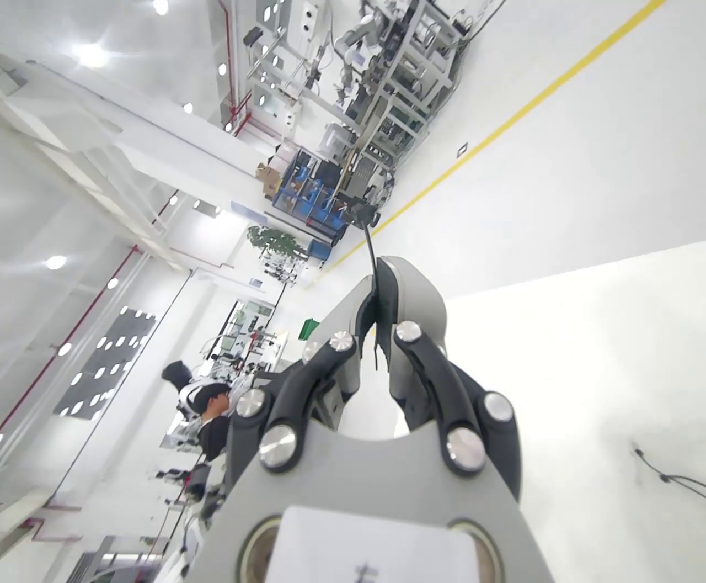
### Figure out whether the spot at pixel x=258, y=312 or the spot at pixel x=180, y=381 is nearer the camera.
The spot at pixel x=180, y=381 is in front.

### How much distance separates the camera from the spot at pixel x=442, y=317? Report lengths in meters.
Around 0.10 m.

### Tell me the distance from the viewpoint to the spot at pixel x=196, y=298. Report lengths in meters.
I'd estimate 6.43 m.

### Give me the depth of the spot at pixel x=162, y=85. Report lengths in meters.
Around 4.91 m.

